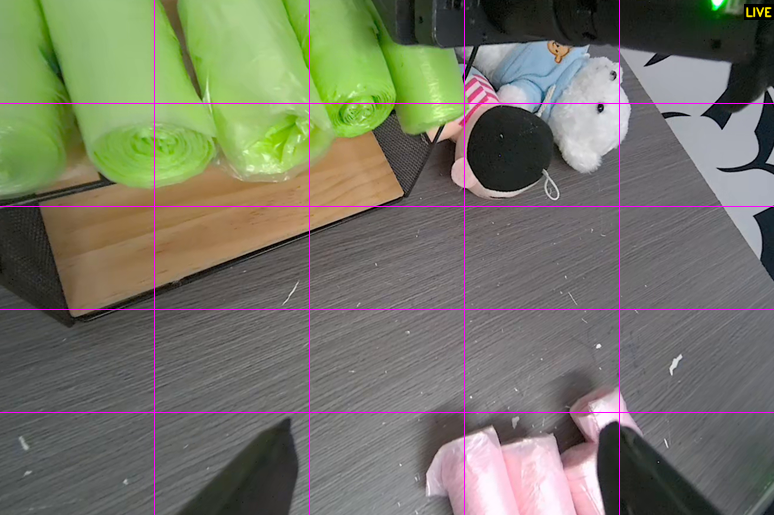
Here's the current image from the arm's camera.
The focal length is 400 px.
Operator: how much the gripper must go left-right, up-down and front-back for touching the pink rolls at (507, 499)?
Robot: Right 2.1 in, down 9.0 in, forward 4.9 in.
